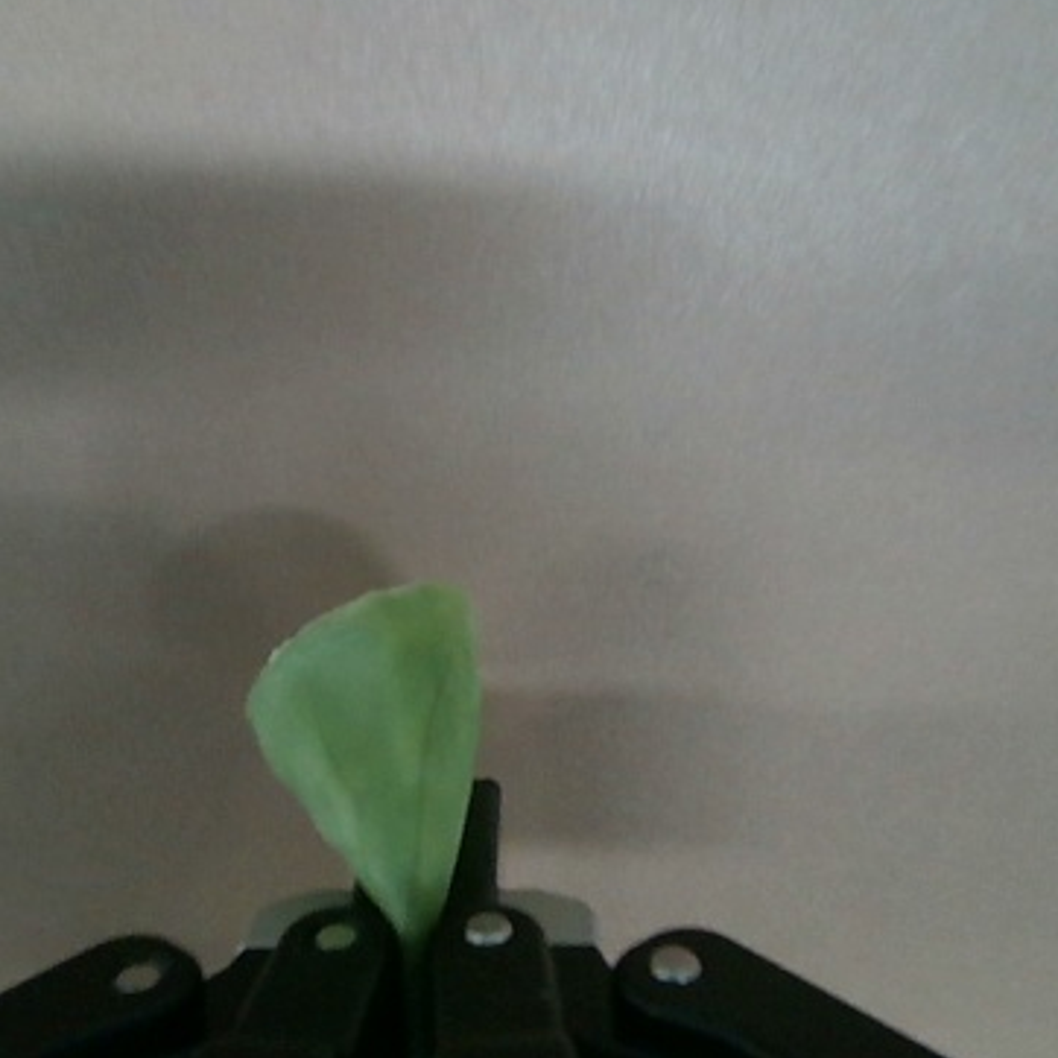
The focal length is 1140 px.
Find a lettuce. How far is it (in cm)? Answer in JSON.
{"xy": [369, 749], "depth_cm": 13.1}
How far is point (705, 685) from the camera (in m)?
0.176
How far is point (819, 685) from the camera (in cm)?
17.7
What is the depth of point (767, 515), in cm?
17.2
